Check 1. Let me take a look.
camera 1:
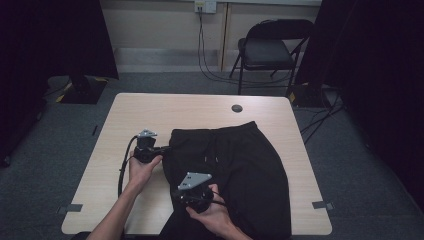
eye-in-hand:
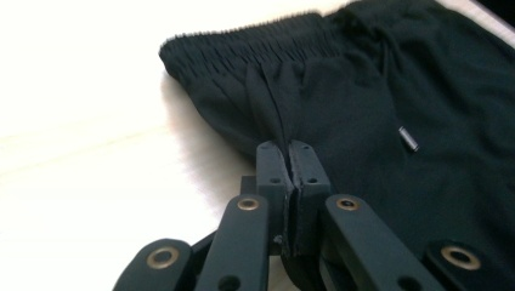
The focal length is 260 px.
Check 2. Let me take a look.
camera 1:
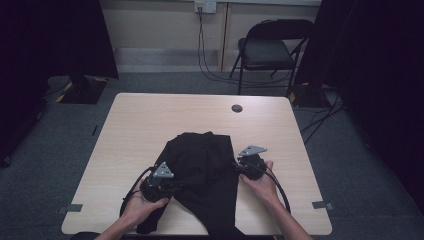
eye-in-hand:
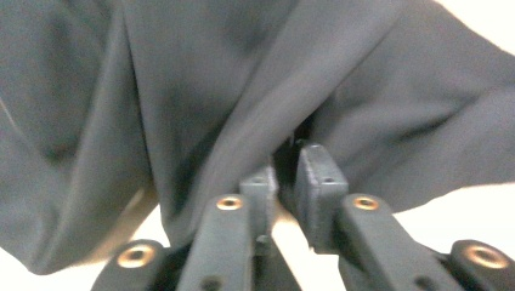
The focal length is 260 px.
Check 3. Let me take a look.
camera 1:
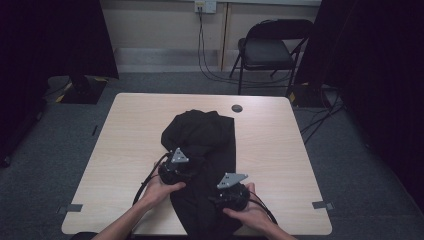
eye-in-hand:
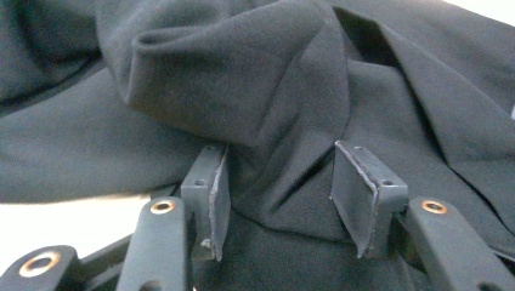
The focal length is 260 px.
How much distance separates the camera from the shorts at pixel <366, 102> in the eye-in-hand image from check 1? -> 7.9 inches
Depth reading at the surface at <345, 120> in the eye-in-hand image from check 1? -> 7.3 inches
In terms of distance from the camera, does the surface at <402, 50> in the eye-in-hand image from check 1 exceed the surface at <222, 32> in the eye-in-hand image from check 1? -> yes
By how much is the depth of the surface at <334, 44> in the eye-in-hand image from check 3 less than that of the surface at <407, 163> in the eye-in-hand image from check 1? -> 3.5 inches
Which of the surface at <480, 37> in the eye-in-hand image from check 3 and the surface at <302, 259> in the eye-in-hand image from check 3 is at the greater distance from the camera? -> the surface at <480, 37> in the eye-in-hand image from check 3
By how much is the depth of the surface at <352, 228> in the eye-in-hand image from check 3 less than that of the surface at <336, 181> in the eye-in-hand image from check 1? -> 3.0 inches
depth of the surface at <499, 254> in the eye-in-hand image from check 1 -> 6.9 inches
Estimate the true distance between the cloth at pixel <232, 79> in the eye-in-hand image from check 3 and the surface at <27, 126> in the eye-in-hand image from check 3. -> 3.8 inches
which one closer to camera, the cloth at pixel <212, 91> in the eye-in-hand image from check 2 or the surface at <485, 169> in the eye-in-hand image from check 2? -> the cloth at pixel <212, 91> in the eye-in-hand image from check 2
